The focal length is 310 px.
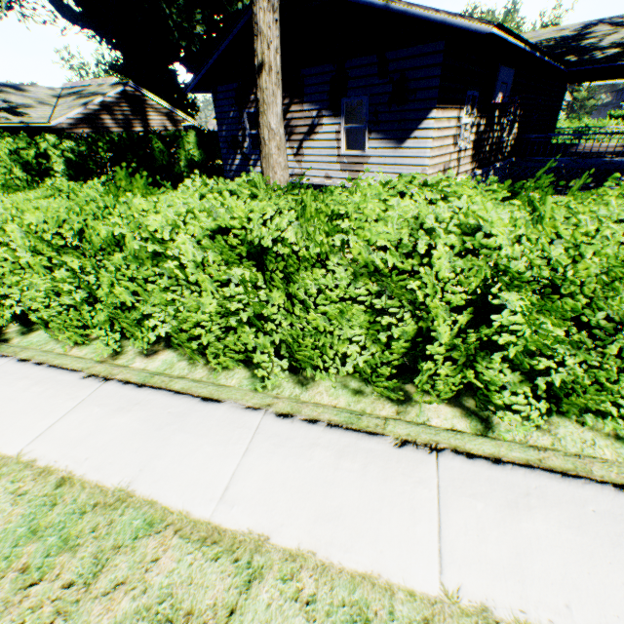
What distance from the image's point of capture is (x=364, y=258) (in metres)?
2.69

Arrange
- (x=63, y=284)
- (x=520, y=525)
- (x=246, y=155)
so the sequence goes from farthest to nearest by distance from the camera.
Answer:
(x=246, y=155), (x=63, y=284), (x=520, y=525)

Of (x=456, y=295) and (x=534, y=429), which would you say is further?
(x=534, y=429)

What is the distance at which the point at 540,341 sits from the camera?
8.53 ft

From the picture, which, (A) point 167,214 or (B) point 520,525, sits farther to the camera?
(A) point 167,214

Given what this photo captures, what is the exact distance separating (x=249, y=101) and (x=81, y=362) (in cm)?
1214

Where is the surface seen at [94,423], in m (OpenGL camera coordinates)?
(-2.40, -1.23, -3.43)

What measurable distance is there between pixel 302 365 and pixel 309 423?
2.13 feet

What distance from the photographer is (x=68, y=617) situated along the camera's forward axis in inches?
80.4

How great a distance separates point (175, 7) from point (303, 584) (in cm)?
2930

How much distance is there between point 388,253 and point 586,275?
4.97ft

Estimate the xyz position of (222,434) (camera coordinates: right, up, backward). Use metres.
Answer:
(-0.93, -1.27, -3.24)

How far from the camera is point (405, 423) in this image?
10.7 feet

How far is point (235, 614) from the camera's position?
202 cm

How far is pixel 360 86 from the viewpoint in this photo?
367 inches

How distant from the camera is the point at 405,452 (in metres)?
2.96

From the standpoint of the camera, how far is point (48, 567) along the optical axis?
7.49 ft

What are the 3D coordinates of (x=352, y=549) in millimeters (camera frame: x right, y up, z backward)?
(299, -1755, -2307)

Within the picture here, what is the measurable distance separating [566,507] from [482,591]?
1040mm

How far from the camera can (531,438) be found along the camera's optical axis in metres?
3.15

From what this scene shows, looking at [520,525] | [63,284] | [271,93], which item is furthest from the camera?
[271,93]

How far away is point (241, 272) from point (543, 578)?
343 cm

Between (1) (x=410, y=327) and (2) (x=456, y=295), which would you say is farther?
(1) (x=410, y=327)
